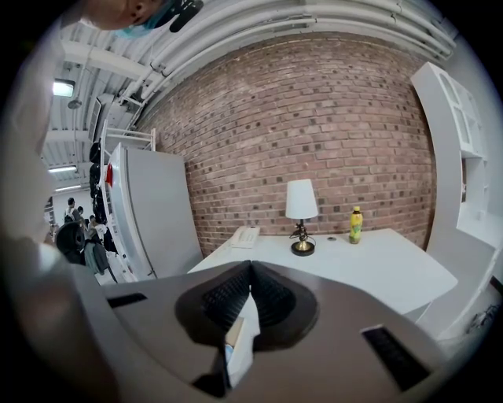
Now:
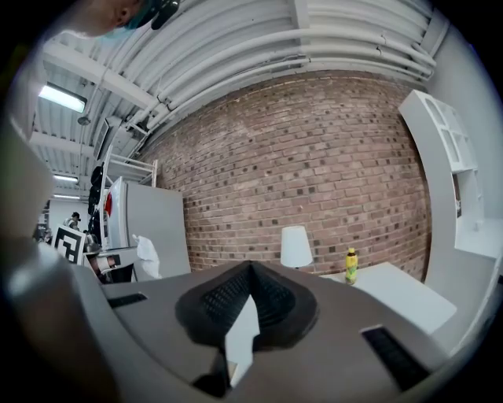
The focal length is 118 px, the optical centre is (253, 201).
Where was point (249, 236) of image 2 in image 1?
[253, 195]
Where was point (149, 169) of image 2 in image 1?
[148, 138]
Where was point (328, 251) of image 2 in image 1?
[333, 210]
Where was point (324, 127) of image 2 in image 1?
[332, 86]
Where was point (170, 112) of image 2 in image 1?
[165, 79]
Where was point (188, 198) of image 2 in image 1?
[189, 162]
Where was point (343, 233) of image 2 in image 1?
[349, 193]
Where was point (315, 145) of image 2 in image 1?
[322, 102]
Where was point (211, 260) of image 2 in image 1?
[216, 222]
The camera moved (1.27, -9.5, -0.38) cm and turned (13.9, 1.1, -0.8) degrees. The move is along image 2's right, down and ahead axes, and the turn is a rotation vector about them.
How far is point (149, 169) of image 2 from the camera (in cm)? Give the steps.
Same point in image 1: (148, 138)
Lens distortion: too large to triangulate
Depth: about 114.9 cm
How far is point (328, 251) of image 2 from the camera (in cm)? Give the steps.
Same point in image 1: (333, 210)
Lens distortion: too large to triangulate
Depth: about 67.7 cm
